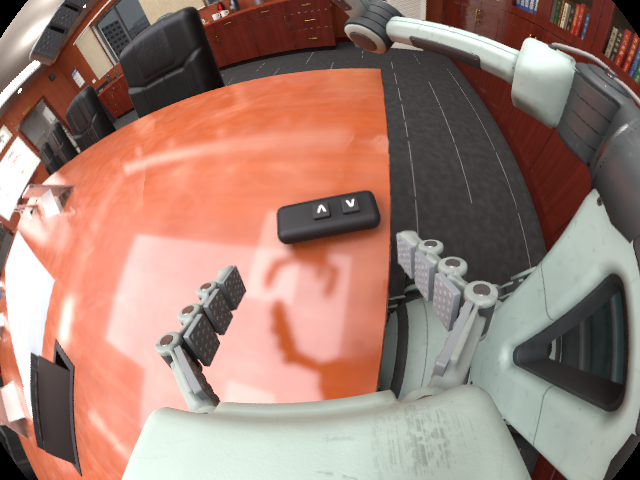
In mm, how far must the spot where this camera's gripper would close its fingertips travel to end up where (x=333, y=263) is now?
52

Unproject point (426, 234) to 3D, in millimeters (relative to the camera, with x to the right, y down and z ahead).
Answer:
(502, -26, 995)

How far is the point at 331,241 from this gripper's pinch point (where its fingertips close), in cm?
6.3

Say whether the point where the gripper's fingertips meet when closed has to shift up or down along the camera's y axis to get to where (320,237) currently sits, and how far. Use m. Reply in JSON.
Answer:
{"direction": "up", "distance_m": 0.020}

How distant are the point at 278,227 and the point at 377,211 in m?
0.089

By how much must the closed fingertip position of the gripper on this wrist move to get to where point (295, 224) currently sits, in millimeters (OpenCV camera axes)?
(-20, -31, 50)

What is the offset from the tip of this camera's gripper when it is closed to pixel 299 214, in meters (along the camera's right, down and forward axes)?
(-0.016, -0.040, 0.054)

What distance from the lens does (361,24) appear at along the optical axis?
230mm

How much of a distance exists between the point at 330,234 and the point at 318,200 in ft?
0.111

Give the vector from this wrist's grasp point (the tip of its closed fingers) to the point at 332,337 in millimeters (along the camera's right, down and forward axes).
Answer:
(12, 60, 22)

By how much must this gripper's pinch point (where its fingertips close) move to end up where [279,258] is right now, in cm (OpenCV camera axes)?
(-3.6, 0.0, 6.0)

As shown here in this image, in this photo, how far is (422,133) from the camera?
130.4 centimetres

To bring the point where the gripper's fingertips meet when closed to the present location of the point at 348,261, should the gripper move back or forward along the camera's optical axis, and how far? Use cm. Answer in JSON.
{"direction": "forward", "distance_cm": 4.8}

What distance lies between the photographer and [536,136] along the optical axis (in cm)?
81.1

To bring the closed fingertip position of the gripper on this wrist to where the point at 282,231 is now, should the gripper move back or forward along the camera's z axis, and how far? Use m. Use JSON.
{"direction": "forward", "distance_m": 0.049}

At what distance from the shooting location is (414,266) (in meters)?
0.118

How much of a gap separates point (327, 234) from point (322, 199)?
0.110ft

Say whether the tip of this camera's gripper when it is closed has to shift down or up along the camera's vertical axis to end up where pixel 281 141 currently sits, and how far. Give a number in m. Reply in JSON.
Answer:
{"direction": "up", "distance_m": 0.151}

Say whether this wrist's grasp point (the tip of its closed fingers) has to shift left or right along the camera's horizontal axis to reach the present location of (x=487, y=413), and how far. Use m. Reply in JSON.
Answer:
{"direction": "right", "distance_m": 0.032}

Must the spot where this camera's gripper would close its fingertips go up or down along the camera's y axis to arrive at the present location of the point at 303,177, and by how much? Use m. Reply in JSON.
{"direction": "up", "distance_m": 0.088}
